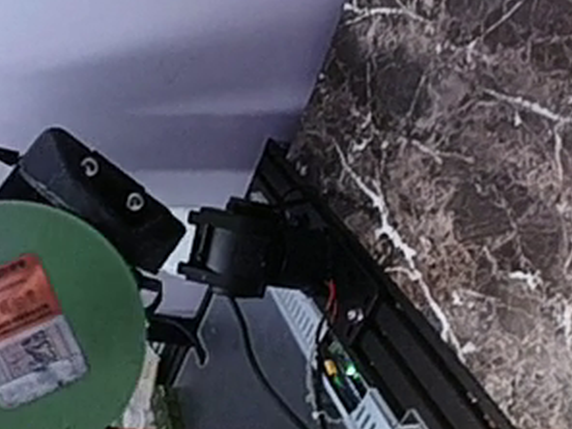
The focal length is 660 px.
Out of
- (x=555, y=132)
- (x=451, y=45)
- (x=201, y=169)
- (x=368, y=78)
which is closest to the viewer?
(x=555, y=132)

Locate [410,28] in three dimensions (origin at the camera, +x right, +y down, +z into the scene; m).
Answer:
(0.123, -0.173, 0.609)

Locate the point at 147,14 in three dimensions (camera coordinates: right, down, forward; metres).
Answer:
(-0.148, -0.219, 0.689)

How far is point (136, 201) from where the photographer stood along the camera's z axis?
24.0cm

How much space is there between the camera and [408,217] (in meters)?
0.574

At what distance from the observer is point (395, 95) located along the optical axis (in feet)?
2.024

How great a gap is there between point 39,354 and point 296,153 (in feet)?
2.178

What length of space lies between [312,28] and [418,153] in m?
0.266

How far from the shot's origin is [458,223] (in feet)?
1.711

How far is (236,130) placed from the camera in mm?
797

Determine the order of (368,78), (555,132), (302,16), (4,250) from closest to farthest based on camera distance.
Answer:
(4,250)
(555,132)
(368,78)
(302,16)

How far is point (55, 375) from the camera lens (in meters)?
0.110

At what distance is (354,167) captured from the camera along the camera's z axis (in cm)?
66.1

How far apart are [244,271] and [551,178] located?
27.3cm

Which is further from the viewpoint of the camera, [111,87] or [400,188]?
[111,87]

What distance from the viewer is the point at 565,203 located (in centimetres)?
43.2

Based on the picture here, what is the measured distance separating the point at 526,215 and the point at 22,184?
14.09 inches

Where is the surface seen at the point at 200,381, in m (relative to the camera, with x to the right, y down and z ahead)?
(-0.110, 0.226, 0.870)

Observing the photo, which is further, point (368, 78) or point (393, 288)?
point (368, 78)

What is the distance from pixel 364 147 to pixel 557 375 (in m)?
0.313

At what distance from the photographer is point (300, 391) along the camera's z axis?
662mm

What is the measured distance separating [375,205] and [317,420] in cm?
21.2

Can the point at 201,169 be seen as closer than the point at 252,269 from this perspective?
No
